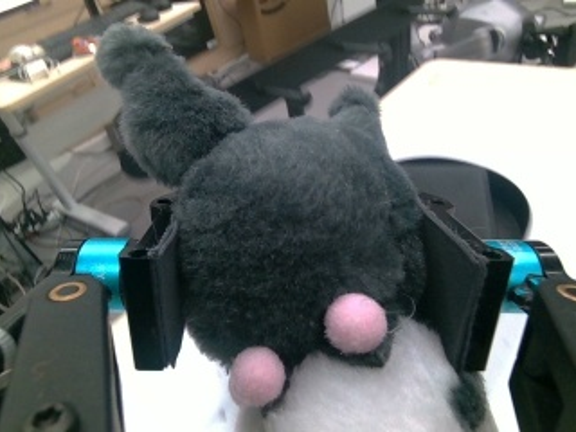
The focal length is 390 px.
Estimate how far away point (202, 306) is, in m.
0.084
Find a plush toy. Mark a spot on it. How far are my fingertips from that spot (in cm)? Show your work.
Where the fingertips would meet: pixel (296, 242), depth ≈ 11.4 cm
Plush toy: pixel (297, 211), depth ≈ 8.0 cm
Ahead = object depth − fingertip depth = 8.0 − 11.4 = -3.4 cm
Right of the fingertips ≈ -0.2 cm
Down from the fingertips ≈ -0.8 cm
Distance = √(ahead² + right² + down²) = √((-3.4)² + (-0.2)² + (-0.8)²) = 3.5 cm
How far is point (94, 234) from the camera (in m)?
1.584
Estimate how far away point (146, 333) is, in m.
0.079
